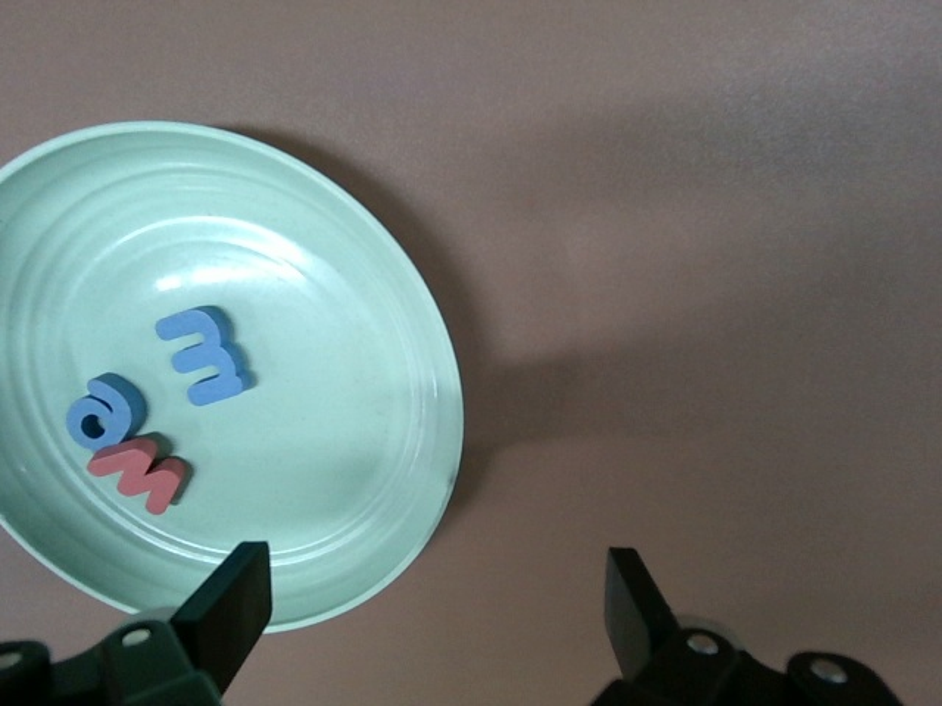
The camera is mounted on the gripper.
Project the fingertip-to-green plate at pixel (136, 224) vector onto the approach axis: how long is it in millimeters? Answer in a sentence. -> Looking down the gripper's axis, the fingertips are behind the green plate by 55 mm.
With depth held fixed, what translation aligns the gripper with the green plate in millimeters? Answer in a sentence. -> For the TCP to aim directly at the green plate, the required in-plane correction is 116 mm left and 108 mm up.
